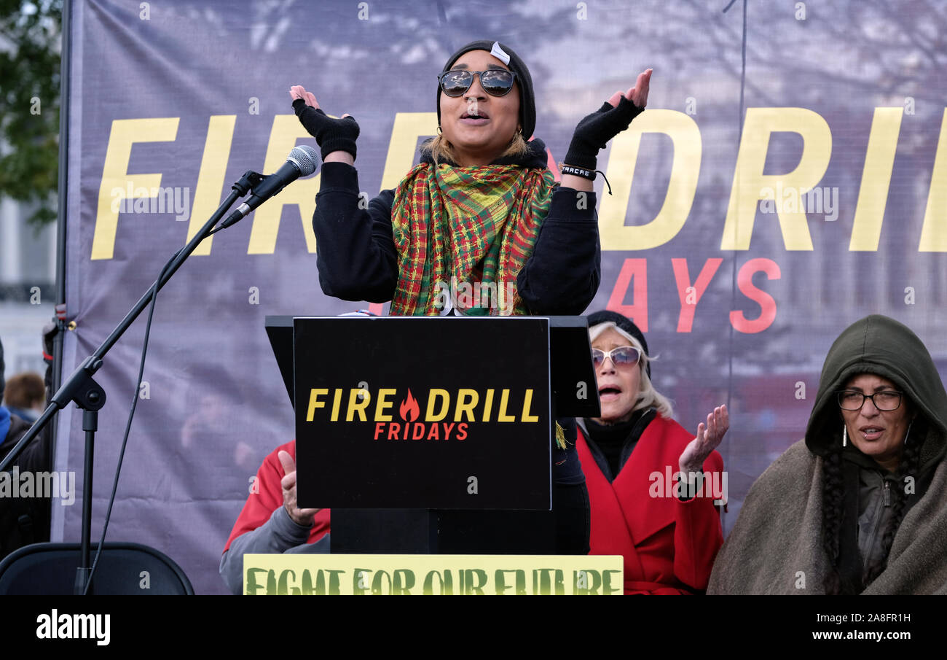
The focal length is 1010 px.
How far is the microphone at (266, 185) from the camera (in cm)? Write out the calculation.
Opposite edges: (212, 233), (309, 146)
True size parallel to the image plane ≈ 32.0 cm
Size in the image = √((309 - 212)² + (233 - 146)²) = 130 px
Distance = focal length · true size / size in the image = 1010 · 32.0 / 130 = 248.6 cm
